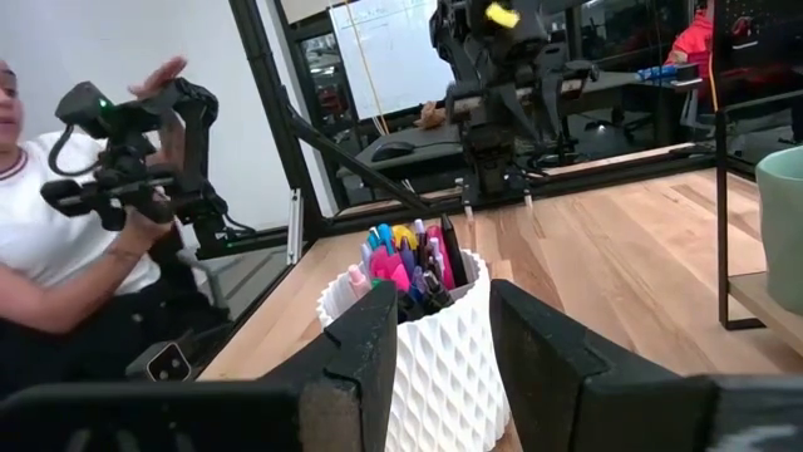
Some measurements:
In this image, is the teal green mug less than 58 centimeters from the tips of the fingers? Answer yes or no.
yes
